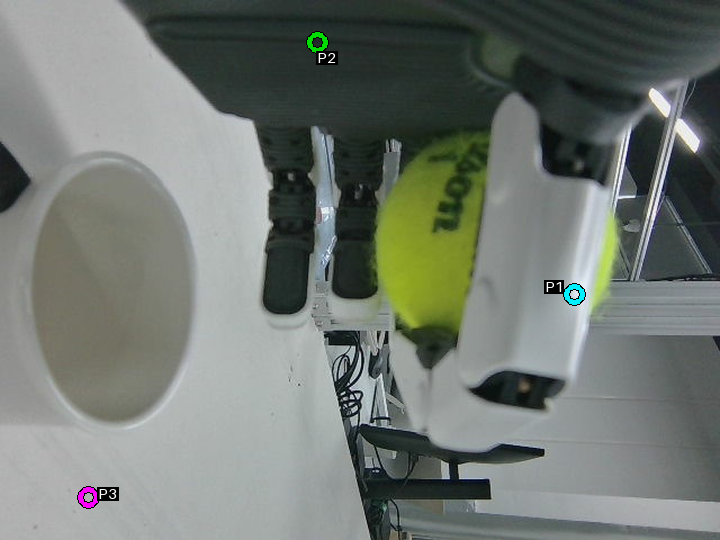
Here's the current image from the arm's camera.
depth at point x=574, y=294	3.1 inches
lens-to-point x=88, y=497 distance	11.2 inches
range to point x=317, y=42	3.3 inches
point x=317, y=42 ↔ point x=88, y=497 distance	11.6 inches
